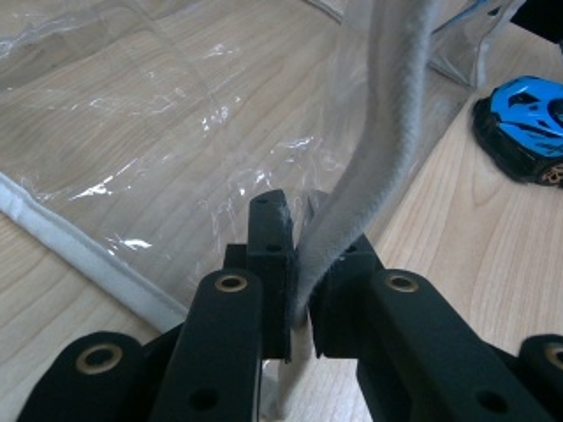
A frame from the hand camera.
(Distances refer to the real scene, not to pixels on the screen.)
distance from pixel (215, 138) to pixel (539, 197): 17.4 cm
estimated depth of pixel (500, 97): 22.8 cm
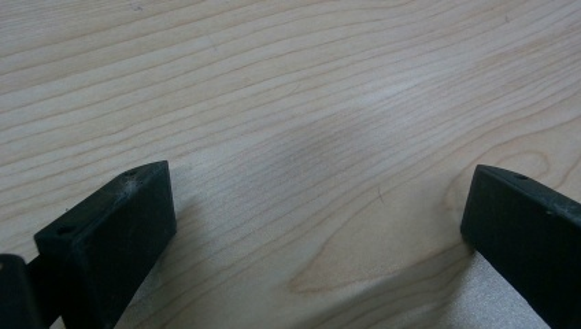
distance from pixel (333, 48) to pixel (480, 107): 6.5 cm
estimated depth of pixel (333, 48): 13.1 cm
